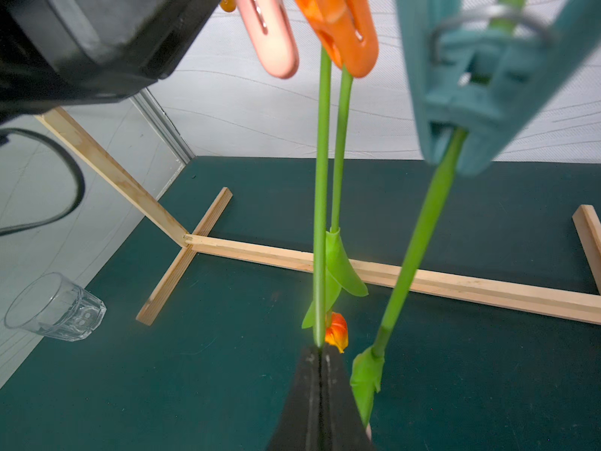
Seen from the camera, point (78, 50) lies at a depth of 79 mm.
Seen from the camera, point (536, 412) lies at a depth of 233 mm.
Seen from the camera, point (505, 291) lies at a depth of 270 mm.
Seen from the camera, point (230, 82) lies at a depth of 532 mm.
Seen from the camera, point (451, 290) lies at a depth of 304 mm.
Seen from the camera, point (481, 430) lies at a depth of 239 mm.
